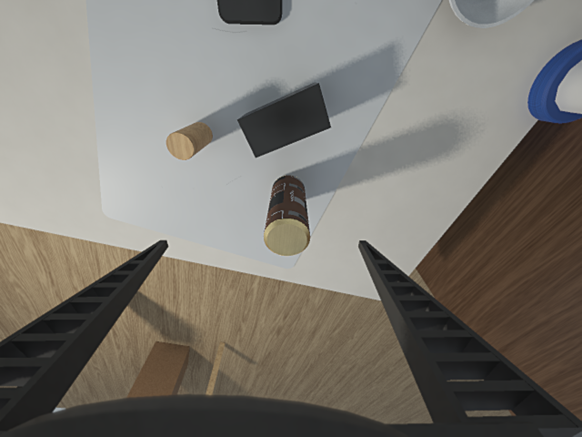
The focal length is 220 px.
distance camera the cylinder seen at (189, 140)
Report lengths in mm.
248
So how much further back is point (541, 174) than the can seen at (287, 218), then (mm)?
194
Who's closer to the camera, point (368, 238) or point (198, 137)?
point (198, 137)
Which is nearer to us in this shot, point (229, 209) or the block seen at (285, 120)?
block seen at (285, 120)
dist the block seen at (285, 120) to the cylinder seen at (189, 140) (mm)?
112
What's the distance to point (192, 187) from the camera position (mm)?
355
